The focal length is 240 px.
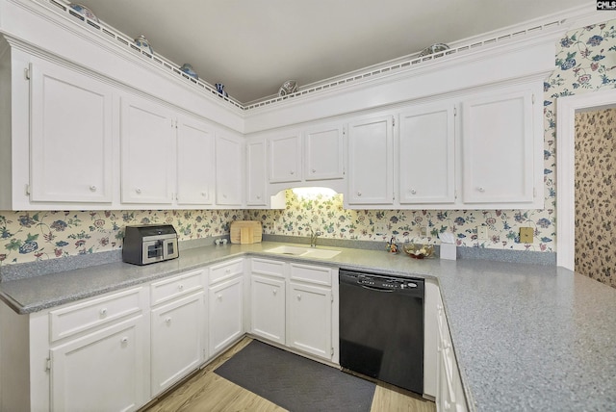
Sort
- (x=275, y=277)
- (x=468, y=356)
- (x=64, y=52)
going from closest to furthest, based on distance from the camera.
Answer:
(x=468, y=356) < (x=64, y=52) < (x=275, y=277)

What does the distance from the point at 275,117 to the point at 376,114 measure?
1.04m

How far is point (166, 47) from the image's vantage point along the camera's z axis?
2156mm

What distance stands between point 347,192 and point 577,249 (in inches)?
123

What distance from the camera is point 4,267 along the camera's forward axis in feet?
4.70

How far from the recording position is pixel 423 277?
5.40 feet

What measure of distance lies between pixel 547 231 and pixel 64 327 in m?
3.15

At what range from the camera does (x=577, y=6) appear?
1.70m

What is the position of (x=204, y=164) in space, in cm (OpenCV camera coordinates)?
(-101, -41, 235)

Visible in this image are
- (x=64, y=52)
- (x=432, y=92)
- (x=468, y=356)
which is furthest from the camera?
(x=432, y=92)

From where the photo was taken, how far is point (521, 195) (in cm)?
164

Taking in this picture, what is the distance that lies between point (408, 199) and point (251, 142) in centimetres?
180

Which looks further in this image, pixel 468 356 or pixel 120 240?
pixel 120 240

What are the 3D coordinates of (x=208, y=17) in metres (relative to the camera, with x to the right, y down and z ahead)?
(-0.74, -1.40, 1.79)

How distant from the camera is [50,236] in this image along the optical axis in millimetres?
1626

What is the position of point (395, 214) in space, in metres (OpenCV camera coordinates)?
(0.85, 0.08, 2.35)

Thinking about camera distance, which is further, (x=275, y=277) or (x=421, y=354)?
(x=275, y=277)

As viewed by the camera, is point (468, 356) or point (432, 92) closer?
point (468, 356)

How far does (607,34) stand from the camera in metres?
1.68

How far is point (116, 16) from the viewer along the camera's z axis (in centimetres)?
179

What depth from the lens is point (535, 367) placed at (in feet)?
2.22

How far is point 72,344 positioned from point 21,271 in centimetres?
66

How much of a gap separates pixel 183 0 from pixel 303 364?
2.92 meters
